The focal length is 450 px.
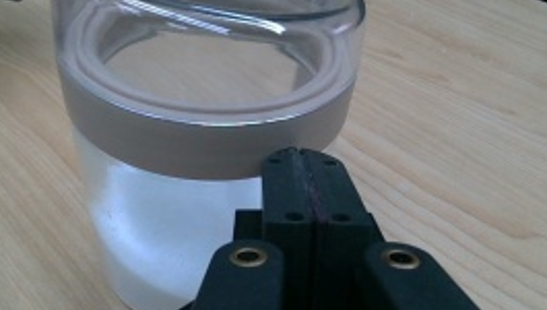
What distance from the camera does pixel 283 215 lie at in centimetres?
8.1

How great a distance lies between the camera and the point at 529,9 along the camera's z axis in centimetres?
43.4

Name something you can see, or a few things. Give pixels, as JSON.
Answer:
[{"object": "jar", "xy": [207, 110]}]

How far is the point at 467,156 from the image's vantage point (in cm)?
24.9

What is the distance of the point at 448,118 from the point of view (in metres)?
0.28

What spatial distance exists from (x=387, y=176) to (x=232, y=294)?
6.94 inches

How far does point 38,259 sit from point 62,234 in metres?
0.01

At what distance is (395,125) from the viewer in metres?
0.26

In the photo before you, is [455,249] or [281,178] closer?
[281,178]

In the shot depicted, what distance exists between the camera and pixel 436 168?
23.8cm

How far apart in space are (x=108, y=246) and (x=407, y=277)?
0.395 feet

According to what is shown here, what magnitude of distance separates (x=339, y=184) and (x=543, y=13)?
0.44m

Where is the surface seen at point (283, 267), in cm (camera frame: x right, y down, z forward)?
(0.2, 1.8, 7.0)

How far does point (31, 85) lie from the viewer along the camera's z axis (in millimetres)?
245

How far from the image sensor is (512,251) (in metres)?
0.20

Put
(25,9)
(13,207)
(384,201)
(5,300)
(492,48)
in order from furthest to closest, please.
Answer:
1. (492,48)
2. (25,9)
3. (384,201)
4. (13,207)
5. (5,300)

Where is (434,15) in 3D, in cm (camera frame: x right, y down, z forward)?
(13.8, -12.0, 39.3)

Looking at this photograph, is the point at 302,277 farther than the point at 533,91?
No
